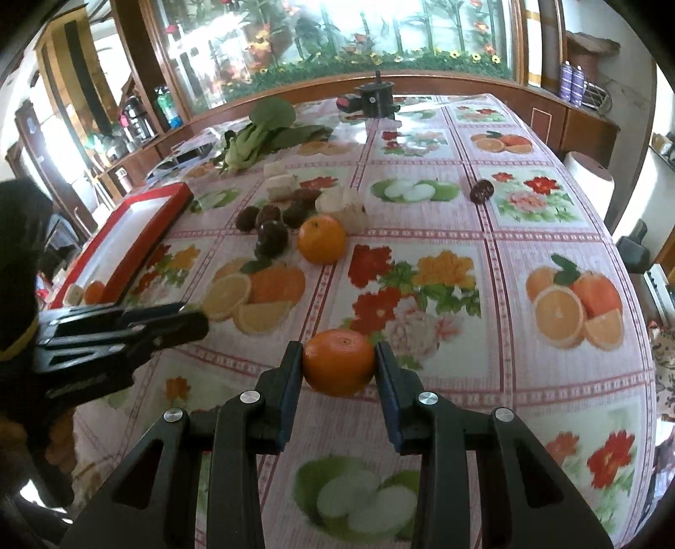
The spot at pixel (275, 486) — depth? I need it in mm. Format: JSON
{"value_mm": 104}
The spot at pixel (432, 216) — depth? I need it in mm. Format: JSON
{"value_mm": 201}
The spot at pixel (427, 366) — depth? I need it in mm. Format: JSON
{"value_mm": 131}
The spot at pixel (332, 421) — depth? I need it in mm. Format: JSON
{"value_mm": 124}
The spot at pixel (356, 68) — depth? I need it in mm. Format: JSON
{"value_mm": 895}
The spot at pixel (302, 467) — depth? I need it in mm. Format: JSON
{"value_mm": 110}
